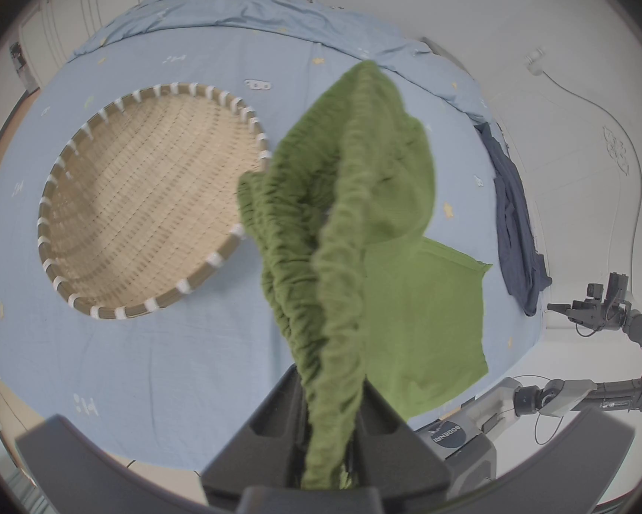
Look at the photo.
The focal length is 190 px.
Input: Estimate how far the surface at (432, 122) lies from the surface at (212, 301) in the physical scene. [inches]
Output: 25.3
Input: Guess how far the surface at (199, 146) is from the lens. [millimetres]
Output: 214
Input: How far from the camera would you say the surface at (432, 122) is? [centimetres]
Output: 42.1
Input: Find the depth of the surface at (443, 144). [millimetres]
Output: 412
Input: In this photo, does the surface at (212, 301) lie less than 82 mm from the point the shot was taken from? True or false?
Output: false
